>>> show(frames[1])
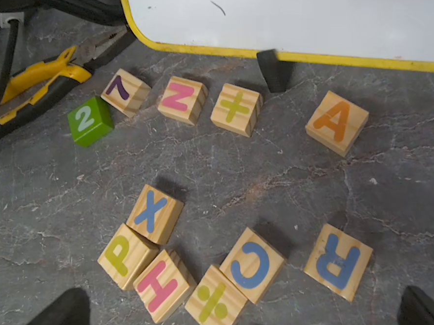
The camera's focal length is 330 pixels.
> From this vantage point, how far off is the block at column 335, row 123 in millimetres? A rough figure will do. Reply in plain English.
Looks like 209 millimeters.
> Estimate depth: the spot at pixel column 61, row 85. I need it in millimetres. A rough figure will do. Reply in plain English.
Maybe 312 millimeters.
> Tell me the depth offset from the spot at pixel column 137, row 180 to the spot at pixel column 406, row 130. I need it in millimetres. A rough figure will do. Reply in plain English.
Roughly -65 millimeters.
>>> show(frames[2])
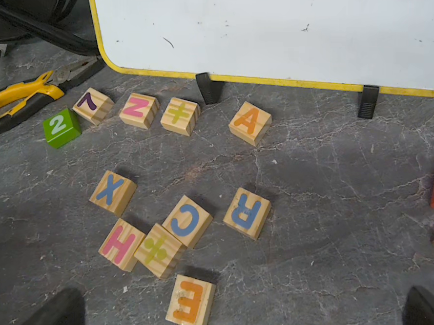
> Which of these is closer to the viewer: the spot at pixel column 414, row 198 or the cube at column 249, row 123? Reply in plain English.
Pretty sure it's the spot at pixel column 414, row 198.
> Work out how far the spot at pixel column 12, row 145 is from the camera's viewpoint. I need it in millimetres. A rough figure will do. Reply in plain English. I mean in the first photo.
331 millimeters or so.
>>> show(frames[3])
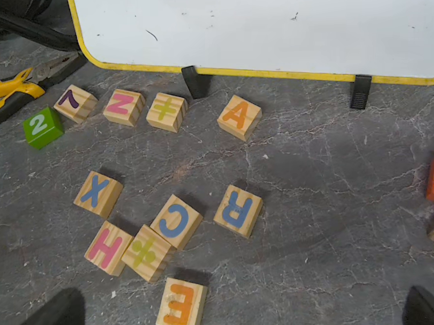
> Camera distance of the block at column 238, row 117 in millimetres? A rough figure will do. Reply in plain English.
Close to 296 millimeters.
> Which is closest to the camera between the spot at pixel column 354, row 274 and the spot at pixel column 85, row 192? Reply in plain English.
Should be the spot at pixel column 354, row 274.
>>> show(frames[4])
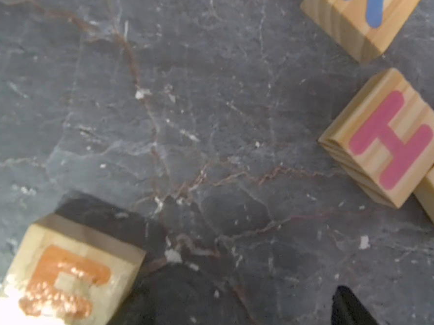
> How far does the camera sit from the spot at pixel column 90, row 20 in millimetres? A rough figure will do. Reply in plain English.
It's roughly 103 millimeters from the lens.
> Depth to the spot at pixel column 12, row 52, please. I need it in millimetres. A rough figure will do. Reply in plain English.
Looks like 101 millimeters.
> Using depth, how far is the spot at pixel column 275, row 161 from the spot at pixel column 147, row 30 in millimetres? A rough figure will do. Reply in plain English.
Around 58 millimeters, point to point.
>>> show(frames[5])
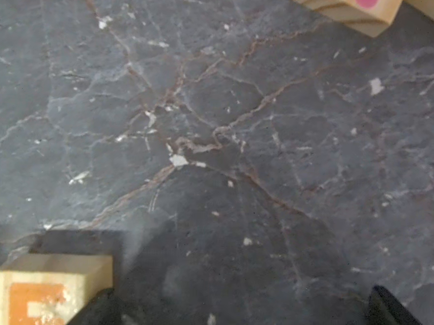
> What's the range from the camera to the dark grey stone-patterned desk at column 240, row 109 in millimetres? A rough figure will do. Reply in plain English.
Looks like 102 millimeters.
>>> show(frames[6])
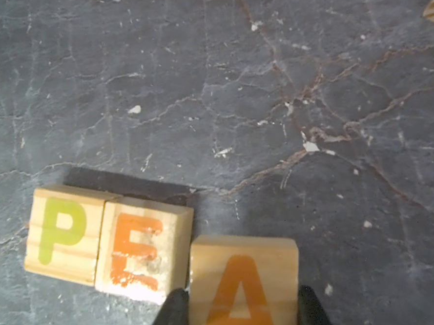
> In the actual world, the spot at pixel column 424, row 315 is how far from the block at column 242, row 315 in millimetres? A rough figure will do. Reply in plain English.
That's roughly 71 millimeters.
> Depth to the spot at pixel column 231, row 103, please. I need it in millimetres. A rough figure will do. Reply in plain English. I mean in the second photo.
It's 338 millimeters away.
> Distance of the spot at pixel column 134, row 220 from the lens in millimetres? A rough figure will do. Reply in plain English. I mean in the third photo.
Somewhere near 299 millimeters.
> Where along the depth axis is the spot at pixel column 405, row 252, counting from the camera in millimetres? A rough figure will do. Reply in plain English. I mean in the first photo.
Estimated at 190 millimeters.
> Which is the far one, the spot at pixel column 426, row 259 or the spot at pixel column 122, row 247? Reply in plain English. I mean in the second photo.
That's the spot at pixel column 122, row 247.
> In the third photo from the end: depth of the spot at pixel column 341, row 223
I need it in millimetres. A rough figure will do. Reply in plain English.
113 millimeters, roughly.
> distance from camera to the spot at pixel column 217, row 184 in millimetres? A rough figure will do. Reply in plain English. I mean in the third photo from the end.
The spot at pixel column 217, row 184 sits about 108 millimeters away.
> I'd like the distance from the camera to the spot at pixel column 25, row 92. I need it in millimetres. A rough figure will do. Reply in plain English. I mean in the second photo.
I'd estimate 397 millimeters.
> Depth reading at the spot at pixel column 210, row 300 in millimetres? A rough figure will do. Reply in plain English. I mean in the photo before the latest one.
The depth is 108 millimeters.
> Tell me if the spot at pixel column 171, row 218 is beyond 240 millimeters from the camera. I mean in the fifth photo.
No
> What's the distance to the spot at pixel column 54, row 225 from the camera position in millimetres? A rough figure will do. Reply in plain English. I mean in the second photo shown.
It's about 329 millimeters away.
